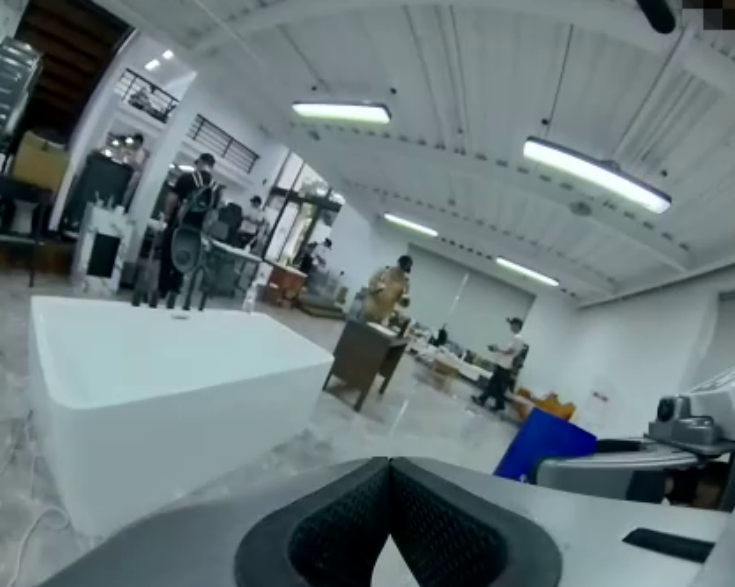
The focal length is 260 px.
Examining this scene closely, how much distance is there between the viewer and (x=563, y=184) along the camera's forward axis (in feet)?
7.61

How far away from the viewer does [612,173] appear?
1.41m

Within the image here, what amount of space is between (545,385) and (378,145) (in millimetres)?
4989

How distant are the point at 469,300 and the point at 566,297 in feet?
6.25

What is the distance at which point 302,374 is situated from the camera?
1.40 metres

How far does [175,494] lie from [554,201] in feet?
11.79

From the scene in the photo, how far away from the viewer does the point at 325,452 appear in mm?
1549

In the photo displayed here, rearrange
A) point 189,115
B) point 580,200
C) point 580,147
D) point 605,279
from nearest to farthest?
point 580,147, point 580,200, point 189,115, point 605,279

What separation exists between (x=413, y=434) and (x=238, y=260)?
137.14 inches

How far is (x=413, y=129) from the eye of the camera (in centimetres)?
281.2

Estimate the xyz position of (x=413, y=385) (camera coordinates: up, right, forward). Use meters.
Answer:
(-1.374, 0.687, 3.810)

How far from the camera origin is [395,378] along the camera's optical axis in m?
3.81

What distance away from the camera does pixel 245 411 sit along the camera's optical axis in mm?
1046

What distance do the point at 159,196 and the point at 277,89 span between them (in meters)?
1.97

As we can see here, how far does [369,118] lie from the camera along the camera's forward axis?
241.1cm

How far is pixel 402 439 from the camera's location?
6.895 feet

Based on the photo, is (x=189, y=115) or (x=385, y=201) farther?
(x=385, y=201)

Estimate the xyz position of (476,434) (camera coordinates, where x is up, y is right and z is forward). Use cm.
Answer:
(-170.7, 133.6, 282.5)

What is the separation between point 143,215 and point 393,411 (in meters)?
3.55

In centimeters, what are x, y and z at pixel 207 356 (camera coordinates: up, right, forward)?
(-25.2, -67.9, 101.6)

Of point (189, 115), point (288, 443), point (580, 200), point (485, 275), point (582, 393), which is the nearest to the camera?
point (288, 443)

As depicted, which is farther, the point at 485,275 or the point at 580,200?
the point at 485,275

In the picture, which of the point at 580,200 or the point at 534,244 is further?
the point at 534,244
